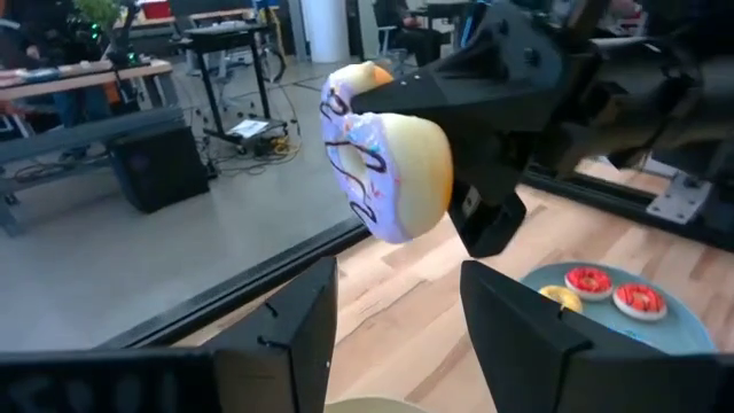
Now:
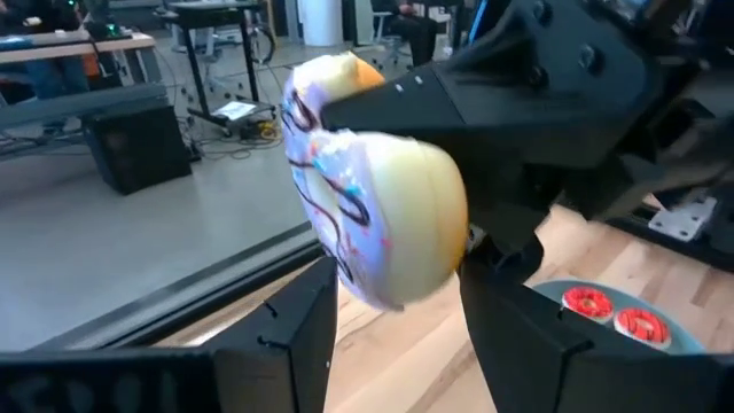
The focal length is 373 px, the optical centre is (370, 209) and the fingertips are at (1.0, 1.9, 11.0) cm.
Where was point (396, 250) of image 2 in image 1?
[404, 186]
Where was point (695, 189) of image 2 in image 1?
[639, 153]
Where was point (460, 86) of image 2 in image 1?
[446, 79]
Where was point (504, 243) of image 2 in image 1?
[488, 194]
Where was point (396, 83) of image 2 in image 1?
[401, 80]
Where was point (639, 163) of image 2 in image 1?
[574, 126]
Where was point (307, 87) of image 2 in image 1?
[340, 85]
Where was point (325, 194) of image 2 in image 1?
[353, 163]
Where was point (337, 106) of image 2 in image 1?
[361, 97]
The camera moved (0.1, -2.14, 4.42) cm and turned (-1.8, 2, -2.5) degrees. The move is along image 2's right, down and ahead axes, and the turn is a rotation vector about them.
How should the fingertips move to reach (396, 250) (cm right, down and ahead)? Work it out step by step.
Same point in image 1: (404, 186)
Lens distortion: small
Without the rotation = (404, 186) rotated by (1.8, -2, 2.5) degrees = (392, 176)
Disparity in y = 176 - 250 = -74 px
Pixels from centre = 176 - 209 = -33 px
Depth = (focal length * move down - pixels from centre * move ahead) / disparity = (373 * (-2.14) - (-33) * 4.42) / (-74) = (-798.22 - (-145.86)) / (-74) = -652.36 / (-74) = 8.8 cm
Right of the camera = (x - centre x) * depth / focal length = (396 - 370) * 8.8 / 373 = 0.6 cm
Down from the camera = (y - centre y) * depth / focal length = (250 - 209) * 8.8 / 373 = 1.0 cm
Offset = (right, down, depth) - fingertips = (0.6, 1.0, 8.8) - (1.0, 1.9, 11.0) = (-0.4, -0.9, -2.2) cm
Would the fingertips close on that exact spot? maybe
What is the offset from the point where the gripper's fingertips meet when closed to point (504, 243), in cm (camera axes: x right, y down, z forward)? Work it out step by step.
Same point in image 1: (488, 194)
Lens distortion: small
Without the rotation = (488, 194) rotated by (1.8, -2, 2.5) degrees = (475, 187)
Disparity in y = 187 - 243 = -56 px
Pixels from centre = 187 - 209 = -22 px
Depth = (focal length * move down - pixels from centre * move ahead) / disparity = (373 * (-2.14) - (-22) * 4.42) / (-56) = (-798.22 - (-97.24)) / (-56) = -700.98 / (-56) = 12.5 cm
Right of the camera = (x - centre x) * depth / focal length = (504 - 370) * 12.5 / 373 = 4.5 cm
Down from the camera = (y - centre y) * depth / focal length = (243 - 209) * 12.5 / 373 = 1.1 cm
Offset = (right, down, depth) - fingertips = (4.5, 1.1, 12.5) - (1.0, 1.9, 11.0) = (3.5, -0.8, 1.5) cm
Would the fingertips close on that exact spot? no
